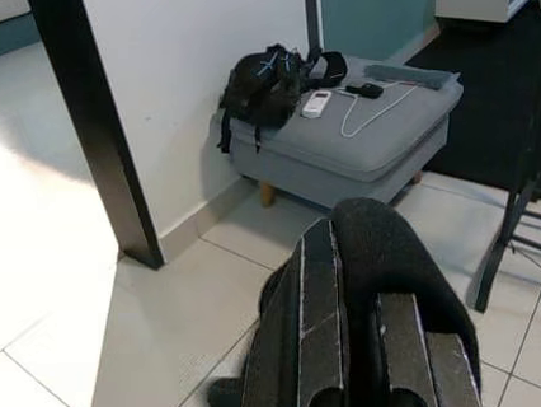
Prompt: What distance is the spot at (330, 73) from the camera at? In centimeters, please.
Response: 128.8 cm

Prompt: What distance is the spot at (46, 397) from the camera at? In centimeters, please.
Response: 104.4 cm

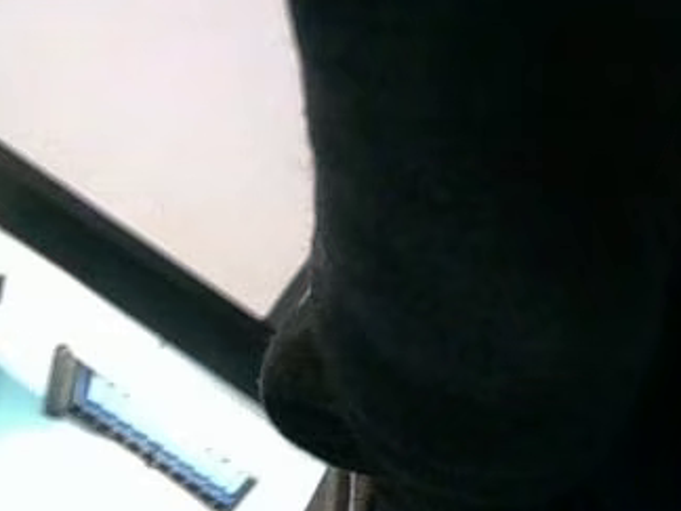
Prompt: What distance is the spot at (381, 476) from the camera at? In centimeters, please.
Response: 6.4 cm

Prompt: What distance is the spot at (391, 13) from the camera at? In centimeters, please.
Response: 5.9 cm

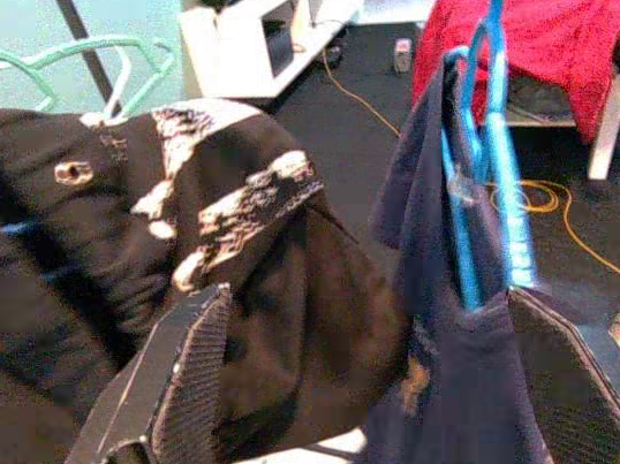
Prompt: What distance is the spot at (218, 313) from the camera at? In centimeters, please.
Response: 10.2 cm

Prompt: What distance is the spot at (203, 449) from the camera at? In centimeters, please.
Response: 8.5 cm

